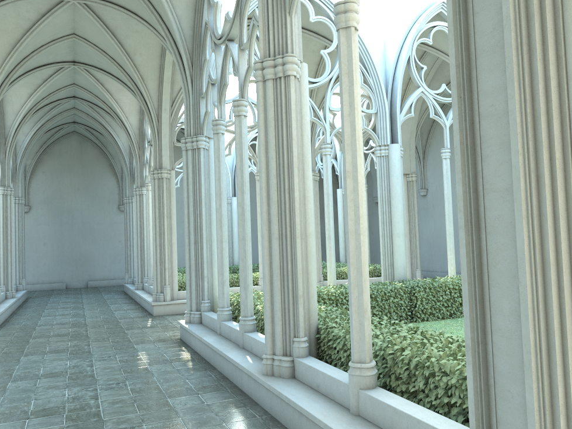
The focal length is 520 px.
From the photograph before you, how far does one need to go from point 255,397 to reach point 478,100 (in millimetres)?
4553

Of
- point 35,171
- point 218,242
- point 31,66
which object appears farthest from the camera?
point 35,171

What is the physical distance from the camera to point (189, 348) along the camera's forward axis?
948 centimetres

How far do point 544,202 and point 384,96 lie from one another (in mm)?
10065

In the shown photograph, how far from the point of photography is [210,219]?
10.5 meters

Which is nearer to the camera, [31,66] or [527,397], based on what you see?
[527,397]

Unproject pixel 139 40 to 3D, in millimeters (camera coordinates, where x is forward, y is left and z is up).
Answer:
(13476, 3832, 4539)

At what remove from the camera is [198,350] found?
9.01 metres

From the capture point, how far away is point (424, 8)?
13.0 meters

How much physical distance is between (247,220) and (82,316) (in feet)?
29.5

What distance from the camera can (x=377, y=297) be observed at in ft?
34.9

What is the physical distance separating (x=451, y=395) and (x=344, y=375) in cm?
110

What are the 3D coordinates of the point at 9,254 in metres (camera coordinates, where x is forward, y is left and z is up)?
(17.21, 9.24, -1.33)

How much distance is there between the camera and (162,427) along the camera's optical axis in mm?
5404

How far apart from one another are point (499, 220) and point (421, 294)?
8.64 meters

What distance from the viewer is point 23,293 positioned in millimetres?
18954

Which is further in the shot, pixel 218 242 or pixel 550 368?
pixel 218 242

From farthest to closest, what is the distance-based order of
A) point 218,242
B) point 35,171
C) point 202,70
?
1. point 35,171
2. point 202,70
3. point 218,242

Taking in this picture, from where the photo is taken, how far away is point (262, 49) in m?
6.25

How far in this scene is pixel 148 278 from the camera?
17361mm

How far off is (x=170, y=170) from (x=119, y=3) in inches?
191

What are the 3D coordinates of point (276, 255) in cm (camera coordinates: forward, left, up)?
(601, 11, -48)

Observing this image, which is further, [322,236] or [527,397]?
[322,236]
